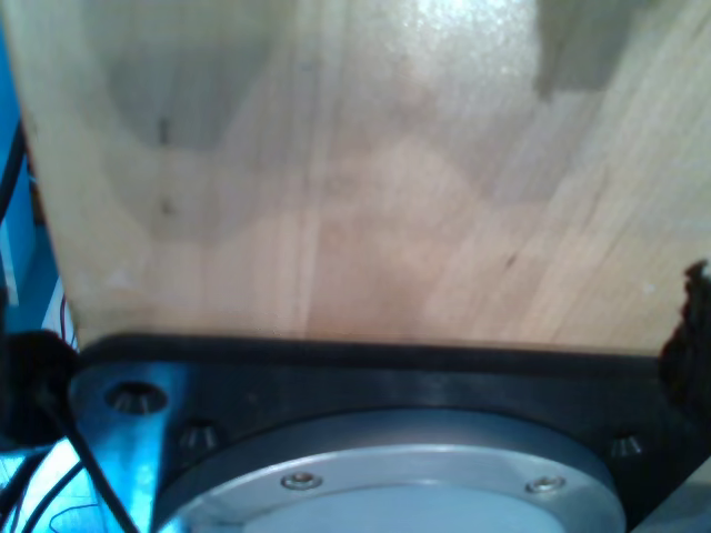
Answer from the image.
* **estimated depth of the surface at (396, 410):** 14 cm
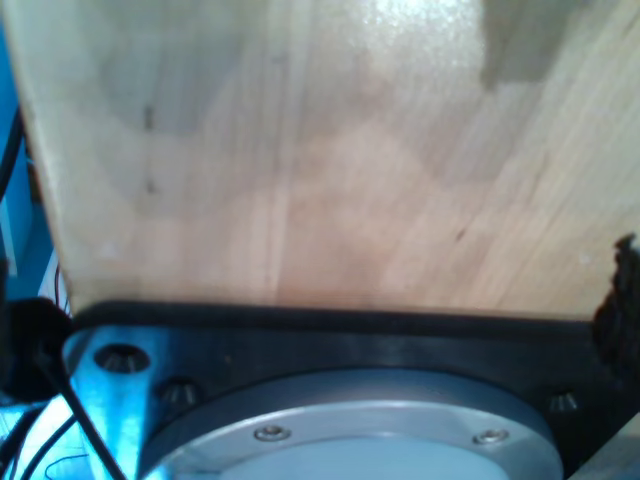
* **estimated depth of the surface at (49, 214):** 11 cm
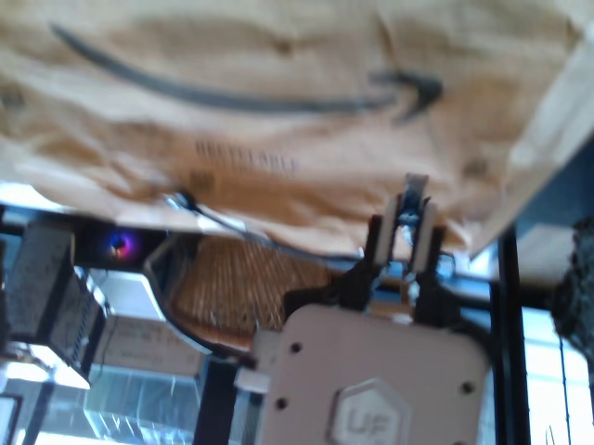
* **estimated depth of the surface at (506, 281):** 254 cm
